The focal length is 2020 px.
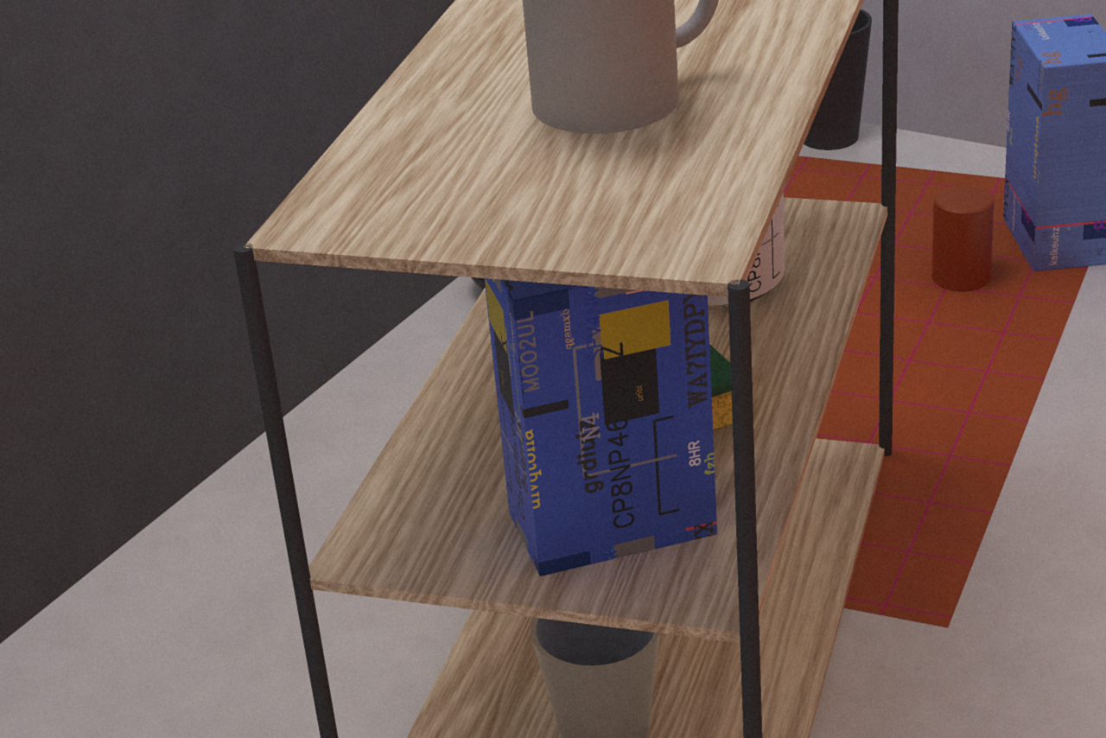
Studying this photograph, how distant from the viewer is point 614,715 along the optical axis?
1.14m

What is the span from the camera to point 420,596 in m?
1.00

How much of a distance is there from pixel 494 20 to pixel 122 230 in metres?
0.66

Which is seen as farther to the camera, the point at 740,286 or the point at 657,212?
the point at 657,212

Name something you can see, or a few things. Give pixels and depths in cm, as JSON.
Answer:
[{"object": "cylinder", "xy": [962, 238], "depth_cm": 157.7}]

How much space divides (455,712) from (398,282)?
0.91m

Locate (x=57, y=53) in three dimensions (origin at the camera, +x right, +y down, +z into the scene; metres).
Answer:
(-0.389, -0.248, 1.589)

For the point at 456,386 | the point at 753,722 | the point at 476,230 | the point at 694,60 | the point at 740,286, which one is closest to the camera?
the point at 740,286

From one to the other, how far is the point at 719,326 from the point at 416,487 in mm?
228

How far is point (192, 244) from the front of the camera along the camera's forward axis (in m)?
1.78

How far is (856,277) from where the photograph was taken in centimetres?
123.9

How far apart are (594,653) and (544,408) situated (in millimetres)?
280

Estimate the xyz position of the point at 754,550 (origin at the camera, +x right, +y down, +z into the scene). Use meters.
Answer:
(0.093, 0.083, 0.927)

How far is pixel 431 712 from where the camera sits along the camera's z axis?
1213 millimetres

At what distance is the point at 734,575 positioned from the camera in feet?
3.27

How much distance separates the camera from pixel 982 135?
6.700 ft

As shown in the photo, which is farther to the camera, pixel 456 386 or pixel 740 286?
pixel 456 386

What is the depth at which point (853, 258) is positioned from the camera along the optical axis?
1260 mm
